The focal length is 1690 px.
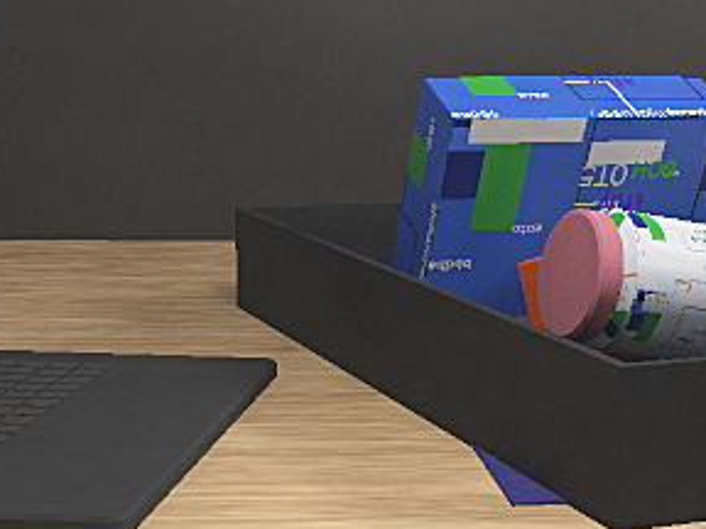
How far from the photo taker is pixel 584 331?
864mm

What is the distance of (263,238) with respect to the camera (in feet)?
3.988

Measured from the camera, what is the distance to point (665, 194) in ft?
3.745

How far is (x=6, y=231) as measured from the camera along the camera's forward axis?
1.642 m

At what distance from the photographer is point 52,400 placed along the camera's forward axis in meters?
0.933

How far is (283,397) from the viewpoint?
994 millimetres

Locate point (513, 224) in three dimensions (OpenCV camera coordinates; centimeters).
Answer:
(10.6, -2.7, 111.4)

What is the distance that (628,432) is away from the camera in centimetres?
72.8

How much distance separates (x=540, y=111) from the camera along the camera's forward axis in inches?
42.65

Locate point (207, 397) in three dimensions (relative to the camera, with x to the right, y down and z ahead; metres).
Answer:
(-0.080, 0.074, 0.942)
